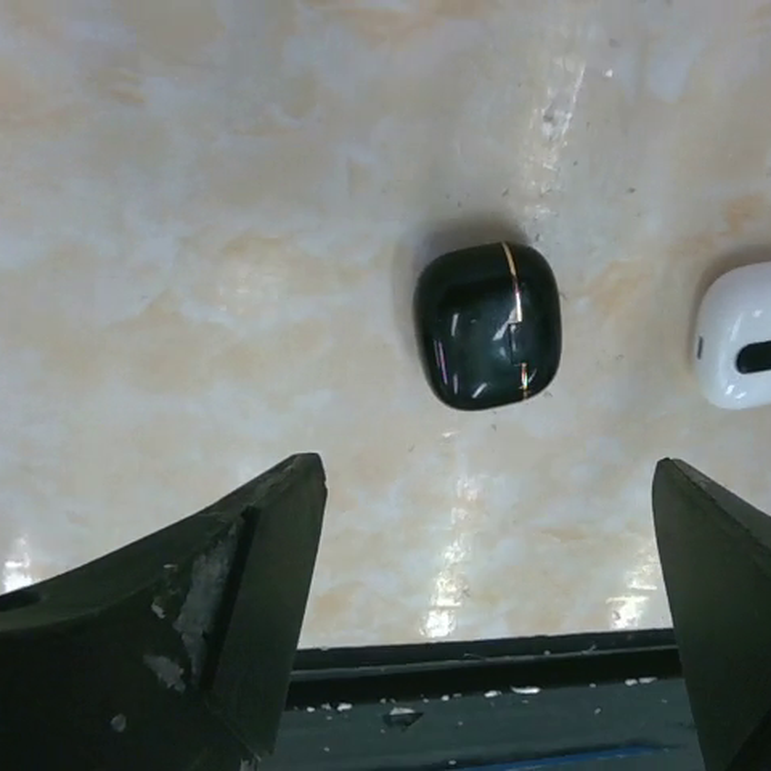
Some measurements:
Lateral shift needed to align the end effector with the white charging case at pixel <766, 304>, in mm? 92mm right
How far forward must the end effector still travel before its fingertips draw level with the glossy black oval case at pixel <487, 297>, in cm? 6.6cm
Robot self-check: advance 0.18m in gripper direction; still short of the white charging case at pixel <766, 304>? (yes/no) no
